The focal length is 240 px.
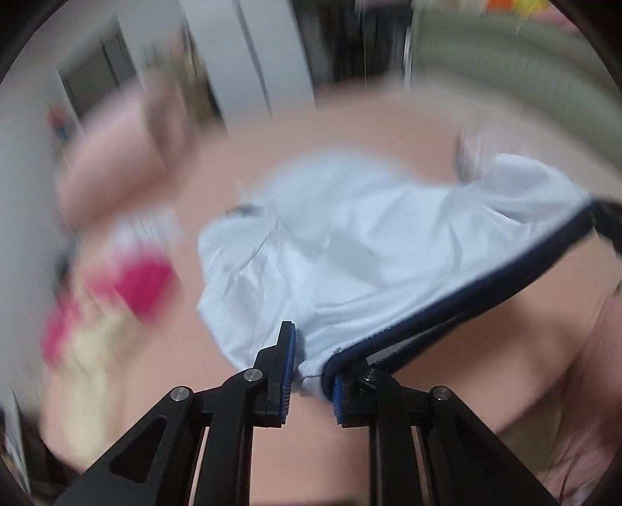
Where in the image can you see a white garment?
(350,241)

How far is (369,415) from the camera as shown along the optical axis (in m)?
0.064

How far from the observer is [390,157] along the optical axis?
0.488 metres

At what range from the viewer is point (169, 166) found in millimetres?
679

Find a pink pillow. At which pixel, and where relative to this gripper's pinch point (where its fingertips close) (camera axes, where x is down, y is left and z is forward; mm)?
(117,155), offset (-394, 633, 404)

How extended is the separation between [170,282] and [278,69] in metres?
1.645

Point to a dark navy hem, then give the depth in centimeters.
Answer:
[467,296], 9.2 centimeters

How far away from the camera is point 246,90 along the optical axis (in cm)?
131.6

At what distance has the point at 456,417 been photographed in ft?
0.167

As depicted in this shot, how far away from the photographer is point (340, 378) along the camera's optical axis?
81 mm

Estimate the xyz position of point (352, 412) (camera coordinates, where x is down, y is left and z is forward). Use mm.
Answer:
(47, -14, 65)

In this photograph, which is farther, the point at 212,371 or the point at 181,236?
the point at 181,236

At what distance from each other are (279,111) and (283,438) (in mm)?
1129

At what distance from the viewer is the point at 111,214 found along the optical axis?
0.684 meters

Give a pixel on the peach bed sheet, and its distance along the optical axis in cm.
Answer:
(308, 454), 20.0 cm

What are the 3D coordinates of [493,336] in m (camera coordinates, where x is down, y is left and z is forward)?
(0.089, -0.228, 0.220)

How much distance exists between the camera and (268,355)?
9.0cm

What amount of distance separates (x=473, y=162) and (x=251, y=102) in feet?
5.250

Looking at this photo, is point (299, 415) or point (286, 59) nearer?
point (299, 415)

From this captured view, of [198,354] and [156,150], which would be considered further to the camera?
[156,150]

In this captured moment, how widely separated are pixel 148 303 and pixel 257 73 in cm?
165.0
